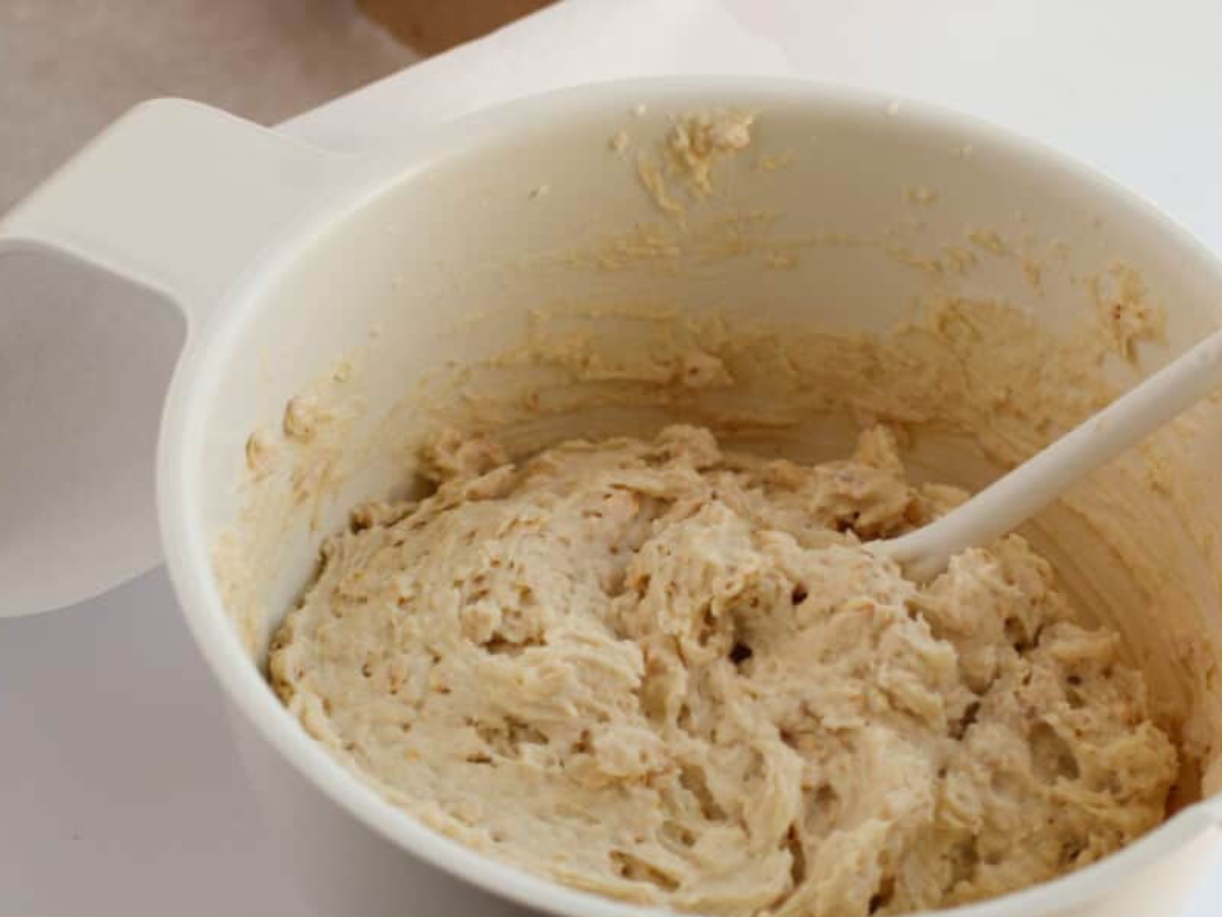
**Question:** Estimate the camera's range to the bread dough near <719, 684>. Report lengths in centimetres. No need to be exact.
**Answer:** 49 cm

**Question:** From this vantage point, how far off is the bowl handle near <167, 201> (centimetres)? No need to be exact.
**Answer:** 48 cm

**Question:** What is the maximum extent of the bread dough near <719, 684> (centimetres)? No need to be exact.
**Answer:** 17 cm

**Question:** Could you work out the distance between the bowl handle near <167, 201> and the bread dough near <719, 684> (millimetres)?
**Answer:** 138 mm

